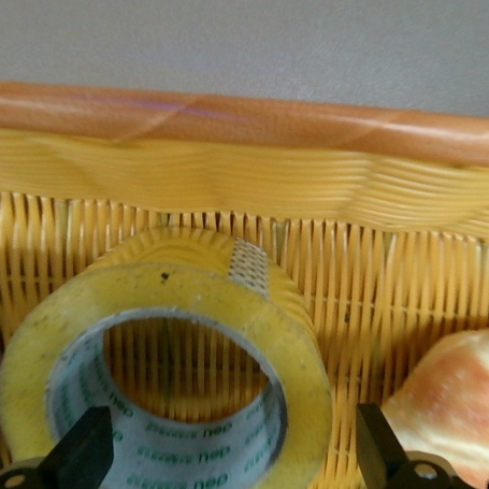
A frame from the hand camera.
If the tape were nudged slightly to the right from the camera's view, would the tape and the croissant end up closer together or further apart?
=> closer together
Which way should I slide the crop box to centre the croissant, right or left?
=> right
